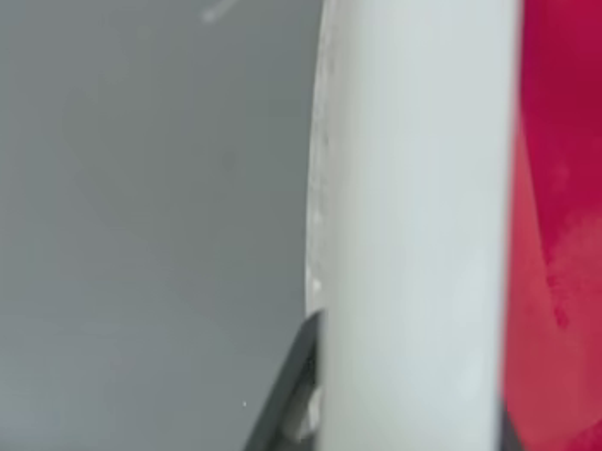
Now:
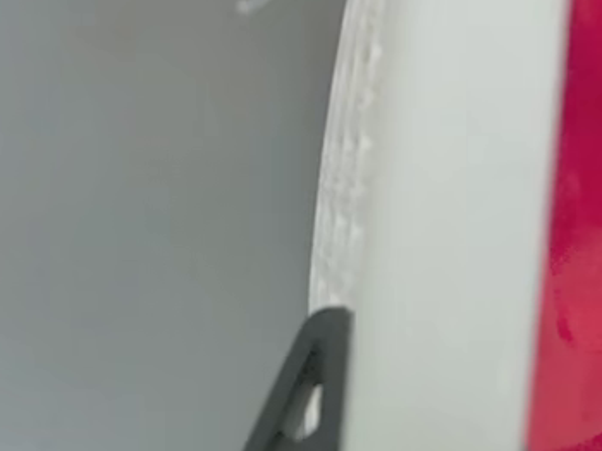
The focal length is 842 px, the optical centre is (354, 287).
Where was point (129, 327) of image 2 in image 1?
out of view
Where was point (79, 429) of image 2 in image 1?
out of view
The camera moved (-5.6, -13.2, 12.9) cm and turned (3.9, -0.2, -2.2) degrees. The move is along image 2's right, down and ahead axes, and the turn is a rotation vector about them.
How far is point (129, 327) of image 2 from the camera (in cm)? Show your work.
Match in image 1: out of view, so can't triangulate
Estimated depth ≈ 19.8 cm
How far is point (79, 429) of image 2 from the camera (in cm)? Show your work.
Match in image 1: out of view, so can't triangulate
Estimated depth ≈ 19.8 cm
